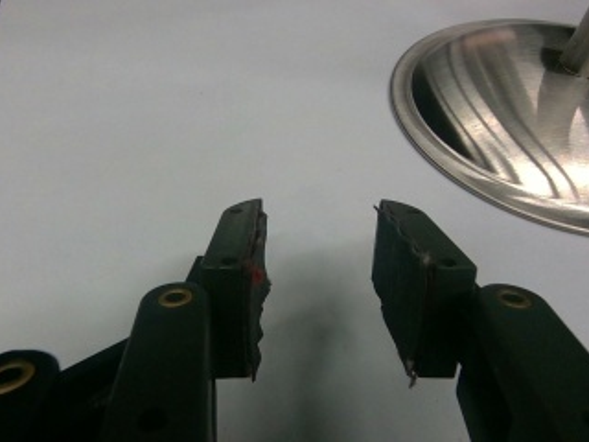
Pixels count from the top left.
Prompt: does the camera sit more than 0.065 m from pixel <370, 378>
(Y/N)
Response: Y

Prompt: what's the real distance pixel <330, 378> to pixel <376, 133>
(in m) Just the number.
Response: 0.101

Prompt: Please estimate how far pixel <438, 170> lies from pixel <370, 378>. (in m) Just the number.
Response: 0.083

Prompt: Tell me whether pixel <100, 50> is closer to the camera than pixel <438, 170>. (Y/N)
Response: N

